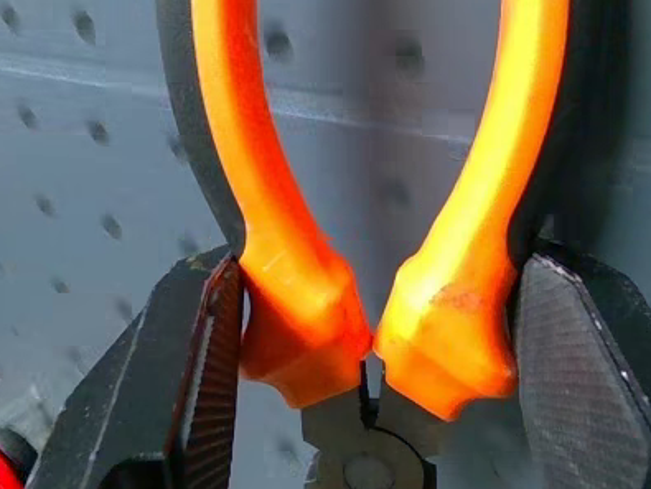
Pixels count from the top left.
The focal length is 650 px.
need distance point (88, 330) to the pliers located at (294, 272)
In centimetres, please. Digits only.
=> 10.6
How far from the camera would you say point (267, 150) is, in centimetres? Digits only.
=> 8.4
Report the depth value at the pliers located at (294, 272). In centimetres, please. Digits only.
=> 8.6
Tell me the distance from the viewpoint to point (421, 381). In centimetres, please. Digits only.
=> 9.0
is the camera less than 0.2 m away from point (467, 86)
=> Yes
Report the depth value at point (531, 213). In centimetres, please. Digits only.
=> 8.3
